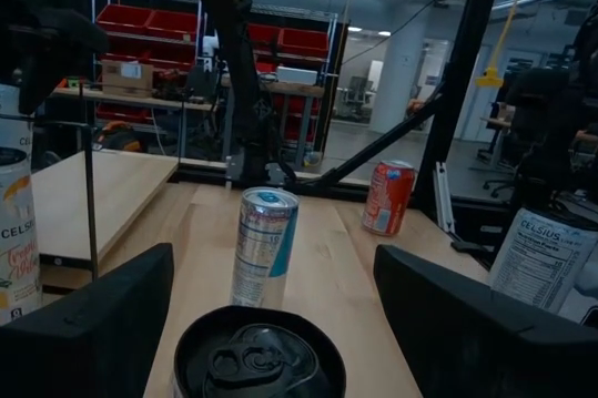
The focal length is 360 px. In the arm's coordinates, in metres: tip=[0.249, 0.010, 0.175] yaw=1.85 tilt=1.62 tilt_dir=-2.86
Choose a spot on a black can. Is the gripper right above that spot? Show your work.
Black can: pixel (254, 353)
Where the gripper would land: (269, 351)
Offset right in the image ≈ -0.004 m
Offset up in the image ≈ 0.000 m
Image right, in the arm's axes = (cos(yaw), sin(yaw)) = (cos(1.85), sin(1.85)) = (-0.276, 0.961)
Image up, in the arm's axes = (-sin(yaw), cos(yaw)) = (-0.961, -0.276)
Move = offset right * image right + offset up * image up = -0.004 * (-0.276, 0.961) + 0.000 * (-0.961, -0.276) = (0.001, -0.004) m
Goal = tip + move = (0.249, 0.010) + (0.001, -0.004) = (0.250, 0.006) m
Length of the move = sqrt(0.001^2 + (-0.004)^2) = 0.004 m
Lined up (within 0.02 m)? 0.004 < 0.02, so yes
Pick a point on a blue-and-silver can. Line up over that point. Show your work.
Blue-and-silver can: pixel (269, 204)
Where the gripper would land: (269, 351)
Offset right in the image ≈ 0.011 m
Offset up in the image ≈ 0.197 m
Image right, in the arm's axes = (cos(yaw), sin(yaw)) = (cos(1.85), sin(1.85)) = (-0.276, 0.961)
Image up, in the arm's axes = (-sin(yaw), cos(yaw)) = (-0.961, -0.276)
Move = offset right * image right + offset up * image up = 0.011 * (-0.276, 0.961) + 0.197 * (-0.961, -0.276) = (-0.192, -0.044) m
Goal = tip + move = (0.249, 0.010) + (-0.192, -0.044) = (0.057, -0.034) m
Length of the move = sqrt((-0.192)^2 + (-0.044)^2) = 0.197 m
Lined up already (within 0.02 m)? 0.197 >= 0.02, so no
